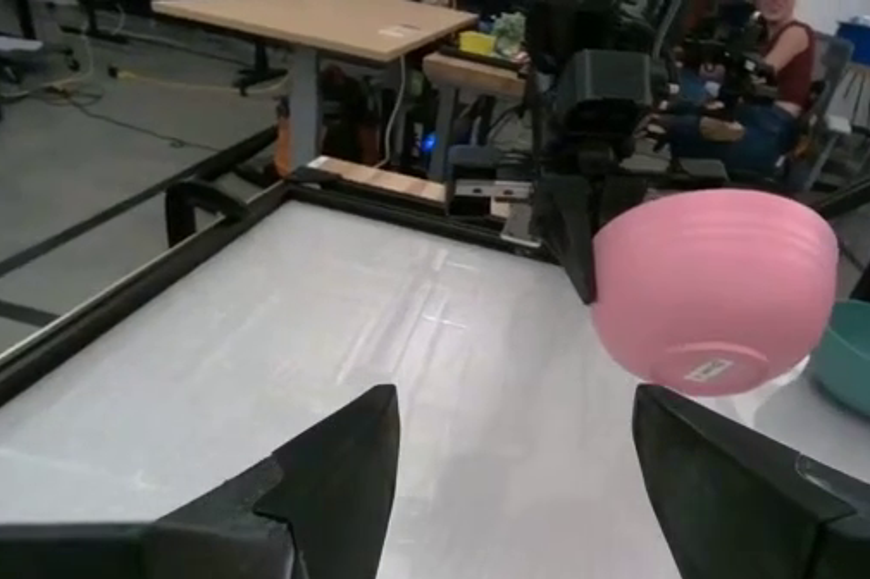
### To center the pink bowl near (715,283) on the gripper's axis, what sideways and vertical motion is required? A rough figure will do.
Move 5 inches right and 1 inch down.

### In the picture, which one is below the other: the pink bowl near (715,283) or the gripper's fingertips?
The gripper's fingertips appear below the pink bowl near (715,283) in the picture.

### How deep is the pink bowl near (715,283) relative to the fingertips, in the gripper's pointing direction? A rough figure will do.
Around 7 inches forward.

